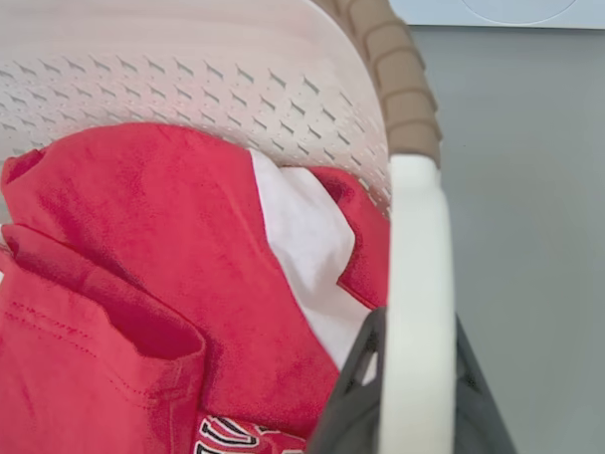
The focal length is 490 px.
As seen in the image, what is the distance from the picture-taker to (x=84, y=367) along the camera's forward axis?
17.9 cm

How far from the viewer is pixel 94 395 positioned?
17.5cm

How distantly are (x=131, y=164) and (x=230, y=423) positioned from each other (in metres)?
0.104

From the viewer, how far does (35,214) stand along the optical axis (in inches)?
8.21

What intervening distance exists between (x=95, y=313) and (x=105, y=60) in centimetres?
8.4

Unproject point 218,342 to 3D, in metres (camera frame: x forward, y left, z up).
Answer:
(0.177, 0.028, -0.041)

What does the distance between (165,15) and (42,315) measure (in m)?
0.113

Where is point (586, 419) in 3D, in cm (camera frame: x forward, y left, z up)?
(17.9, -11.7, -8.1)

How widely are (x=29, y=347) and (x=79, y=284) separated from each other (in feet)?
0.086

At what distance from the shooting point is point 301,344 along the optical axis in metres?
0.167

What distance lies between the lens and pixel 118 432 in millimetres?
170

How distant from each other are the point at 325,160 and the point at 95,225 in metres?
0.094

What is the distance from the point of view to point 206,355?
17.6cm

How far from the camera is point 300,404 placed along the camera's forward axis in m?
0.167

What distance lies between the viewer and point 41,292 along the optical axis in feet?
0.611

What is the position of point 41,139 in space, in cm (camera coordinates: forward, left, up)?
(22.6, 10.7, 3.6)

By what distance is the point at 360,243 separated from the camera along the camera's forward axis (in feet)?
0.570

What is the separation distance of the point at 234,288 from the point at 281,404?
4.3 centimetres
